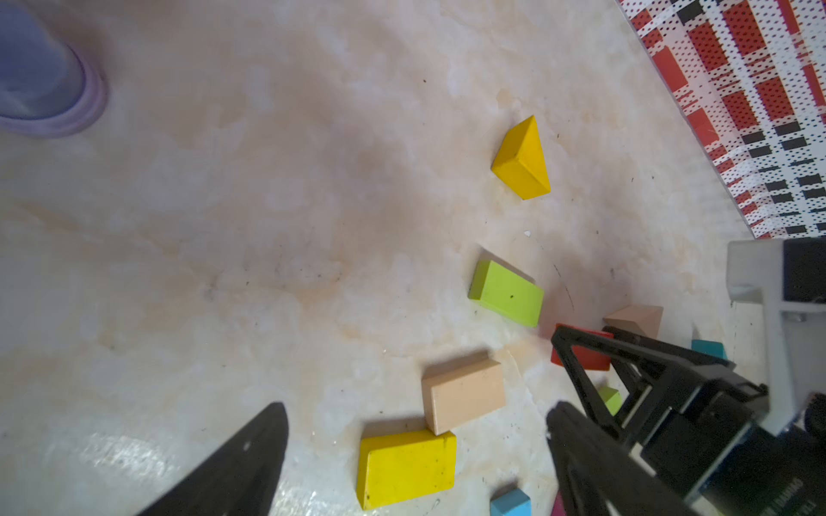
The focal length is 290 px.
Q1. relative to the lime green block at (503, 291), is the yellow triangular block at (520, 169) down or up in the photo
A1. Up.

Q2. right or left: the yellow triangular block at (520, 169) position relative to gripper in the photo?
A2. Right.

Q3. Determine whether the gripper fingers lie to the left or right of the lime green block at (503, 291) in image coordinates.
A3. Left.

